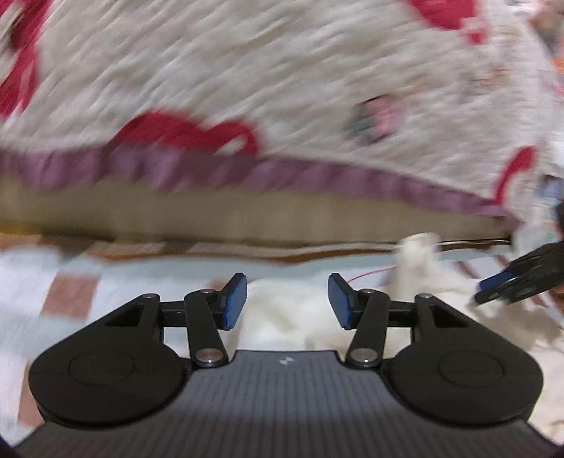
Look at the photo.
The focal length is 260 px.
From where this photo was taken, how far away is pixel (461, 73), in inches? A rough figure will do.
12
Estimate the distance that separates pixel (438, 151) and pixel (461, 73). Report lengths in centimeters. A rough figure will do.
14
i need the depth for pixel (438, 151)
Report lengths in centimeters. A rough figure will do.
36
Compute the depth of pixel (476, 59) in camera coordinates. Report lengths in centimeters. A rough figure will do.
29
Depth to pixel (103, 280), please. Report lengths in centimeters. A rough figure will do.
24
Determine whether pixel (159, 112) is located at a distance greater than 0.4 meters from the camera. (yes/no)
no
